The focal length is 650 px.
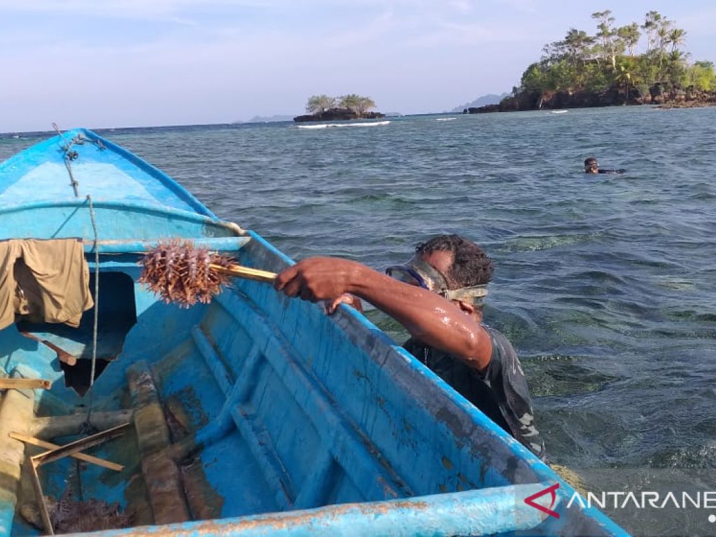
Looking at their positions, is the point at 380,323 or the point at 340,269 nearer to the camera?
the point at 340,269

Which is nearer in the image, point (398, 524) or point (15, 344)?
point (398, 524)

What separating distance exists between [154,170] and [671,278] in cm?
672

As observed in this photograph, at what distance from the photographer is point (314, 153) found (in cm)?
3294

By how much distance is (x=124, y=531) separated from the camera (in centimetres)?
146

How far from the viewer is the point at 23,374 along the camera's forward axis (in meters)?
4.66

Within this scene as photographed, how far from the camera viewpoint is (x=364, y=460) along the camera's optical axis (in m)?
2.67

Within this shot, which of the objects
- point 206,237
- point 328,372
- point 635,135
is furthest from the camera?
point 635,135

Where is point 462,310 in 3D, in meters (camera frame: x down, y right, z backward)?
(0.19, 0.47, -2.92)

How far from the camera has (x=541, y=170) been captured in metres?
20.9

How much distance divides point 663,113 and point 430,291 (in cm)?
6336

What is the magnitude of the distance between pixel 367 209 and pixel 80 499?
37.6ft

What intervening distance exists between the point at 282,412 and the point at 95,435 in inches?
52.3

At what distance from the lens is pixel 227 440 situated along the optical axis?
3.85 meters

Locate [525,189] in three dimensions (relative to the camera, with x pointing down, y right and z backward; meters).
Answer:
(-2.06, 4.36, -16.93)

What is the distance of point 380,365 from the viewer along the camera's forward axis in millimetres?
2773

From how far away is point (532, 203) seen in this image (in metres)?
14.8

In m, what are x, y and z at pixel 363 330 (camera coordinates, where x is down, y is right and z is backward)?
(0.29, 0.02, -3.00)

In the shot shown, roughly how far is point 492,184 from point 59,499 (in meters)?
15.8

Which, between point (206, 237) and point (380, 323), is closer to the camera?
point (206, 237)

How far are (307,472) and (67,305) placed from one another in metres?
2.43

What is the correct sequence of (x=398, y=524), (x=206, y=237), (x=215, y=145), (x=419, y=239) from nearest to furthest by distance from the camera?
(x=398, y=524) < (x=206, y=237) < (x=419, y=239) < (x=215, y=145)

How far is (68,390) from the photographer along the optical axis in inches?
193
